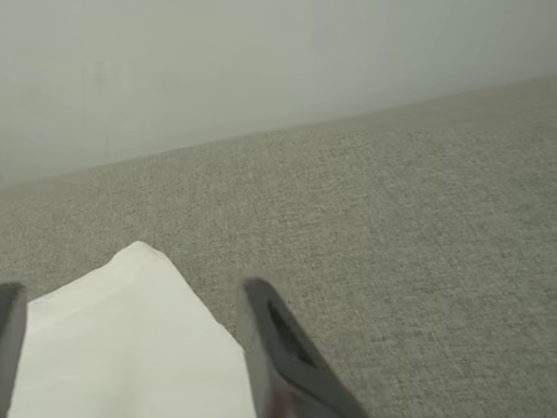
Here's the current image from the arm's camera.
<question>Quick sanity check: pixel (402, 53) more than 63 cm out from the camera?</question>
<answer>nope</answer>
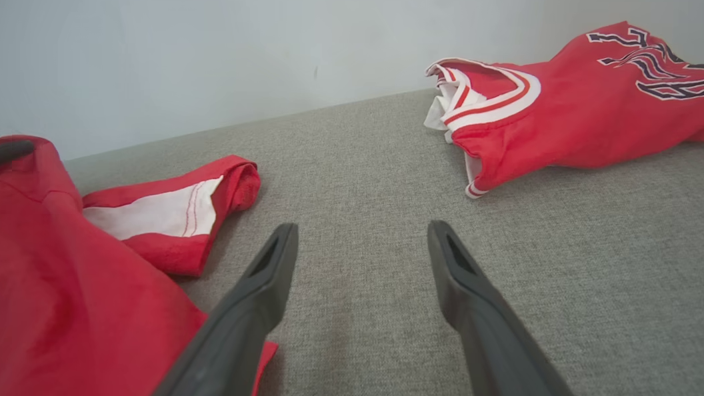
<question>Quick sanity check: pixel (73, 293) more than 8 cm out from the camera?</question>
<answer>yep</answer>
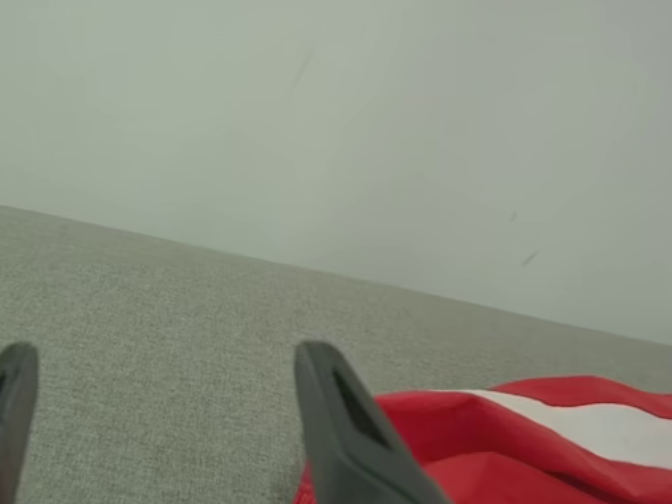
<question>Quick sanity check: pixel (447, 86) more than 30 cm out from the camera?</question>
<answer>yep</answer>
